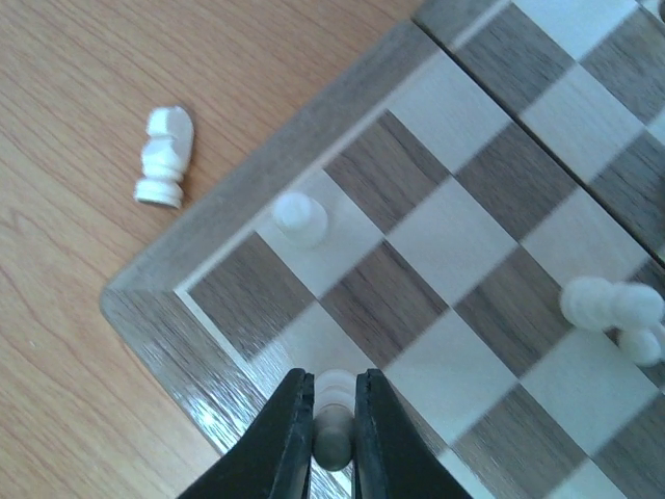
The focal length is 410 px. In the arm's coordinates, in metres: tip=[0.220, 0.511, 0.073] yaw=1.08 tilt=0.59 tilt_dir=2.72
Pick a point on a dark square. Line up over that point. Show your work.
Dark square: pixel (381, 301)
Going straight down, the gripper lands at: (338, 386)
Gap right in the image ≈ 0.012 m
Gap up in the image ≈ 0.019 m
Image right, in the arm's axes = (cos(yaw), sin(yaw)) = (cos(1.08), sin(1.08)) = (0.471, 0.882)
Image up, in the arm's axes = (-sin(yaw), cos(yaw)) = (-0.882, 0.471)
Move = gap right · image right + gap up · image up = 0.012 · (0.471, 0.882) + 0.019 · (-0.882, 0.471) = (-0.011, 0.020) m
New position = tip + move = (0.220, 0.511) + (-0.011, 0.020) = (0.209, 0.531) m
Distance to move = √((-0.011)² + 0.020²) = 0.023 m
Lined up before the move (within 0.02 m)? 0.023 ≥ 0.02, so no
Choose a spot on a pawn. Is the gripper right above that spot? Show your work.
Pawn: pixel (301, 218)
Going straight down, the gripper lands at: (338, 386)
Gap right in the image ≈ -0.010 m
Gap up in the image ≈ 0.041 m
Image right, in the arm's axes = (cos(yaw), sin(yaw)) = (cos(1.08), sin(1.08)) = (0.471, 0.882)
Image up, in the arm's axes = (-sin(yaw), cos(yaw)) = (-0.882, 0.471)
Move = gap right · image right + gap up · image up = -0.010 · (0.471, 0.882) + 0.041 · (-0.882, 0.471) = (-0.041, 0.010) m
New position = tip + move = (0.220, 0.511) + (-0.041, 0.010) = (0.179, 0.521) m
Distance to move = √((-0.041)² + 0.010²) = 0.042 m
Lined up (within 0.02 m)? 0.042 ≥ 0.02, so no
